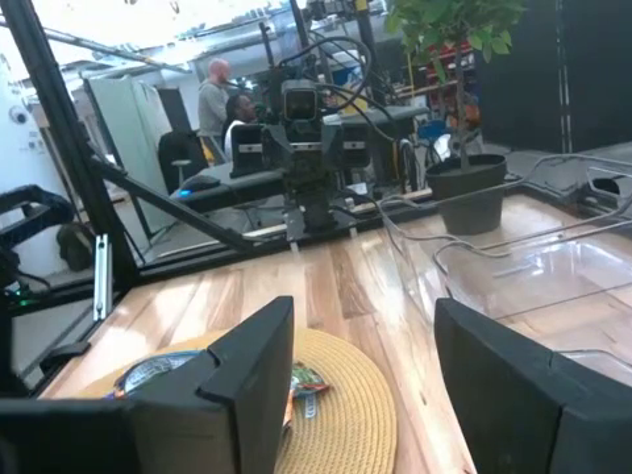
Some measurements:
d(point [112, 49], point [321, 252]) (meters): 3.778
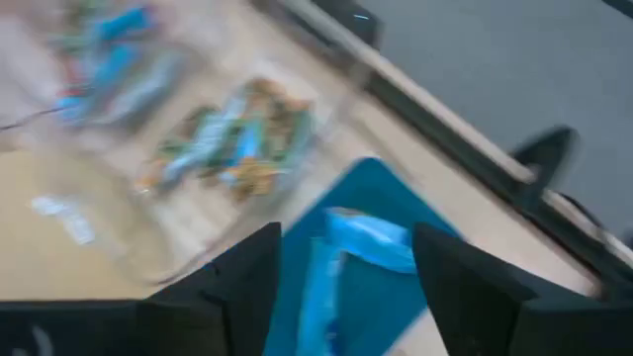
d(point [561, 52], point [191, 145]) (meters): 1.579
